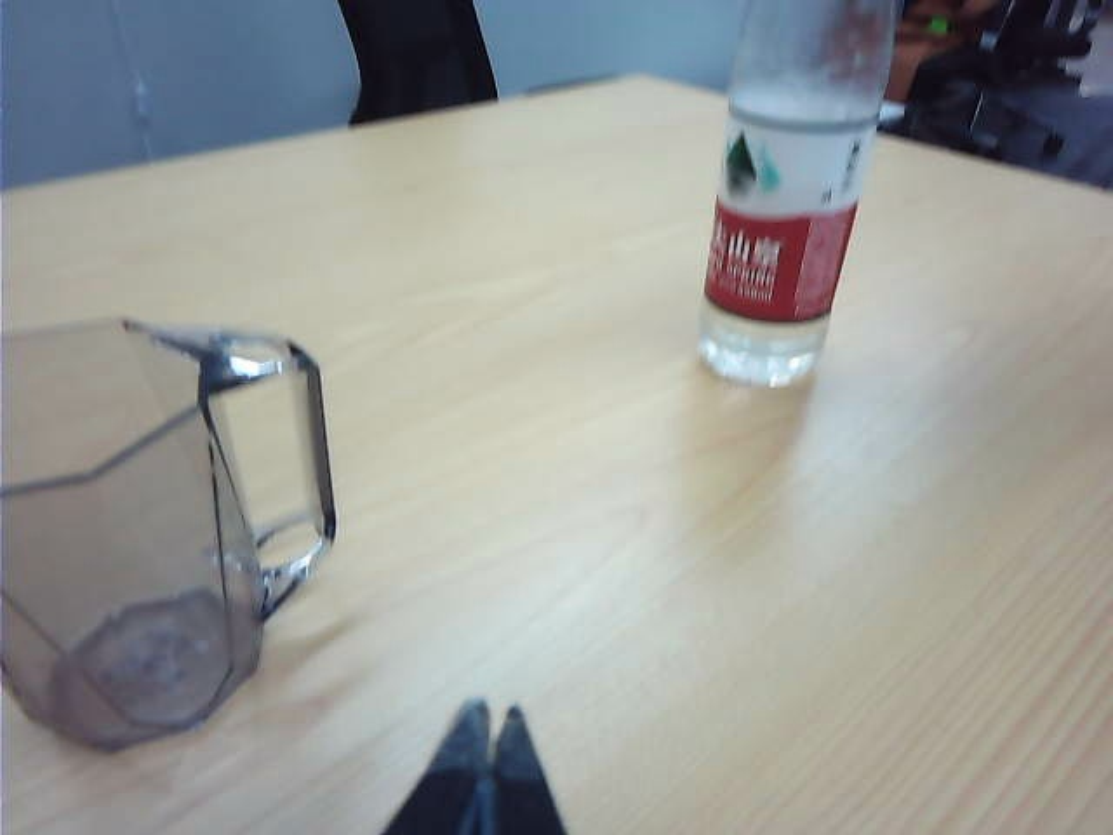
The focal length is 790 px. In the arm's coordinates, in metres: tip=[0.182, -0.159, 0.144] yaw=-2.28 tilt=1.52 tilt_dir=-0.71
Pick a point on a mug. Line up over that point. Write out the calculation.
Mug: pixel (148, 524)
Spot straight below the gripper: below the image
Gap right in the image: about -0.092 m
Gap up in the image: about 0.084 m
Image right, in the arm's axes = (cos(yaw), sin(yaw)) = (cos(-2.28), sin(-2.28)) = (-0.651, -0.759)
Image up, in the arm's axes = (-sin(yaw), cos(yaw)) = (0.759, -0.651)
Move = gap right * image right + gap up * image up = -0.092 * (-0.651, -0.759) + 0.084 * (0.759, -0.651) = (0.124, 0.015) m
Goal = tip + move = (0.182, -0.159) + (0.124, 0.015) = (0.306, -0.144) m
Distance to move = sqrt(0.124^2 + 0.015^2) = 0.125 m
Lined up before the move (within 0.02 m)? 0.125 >= 0.02, so no
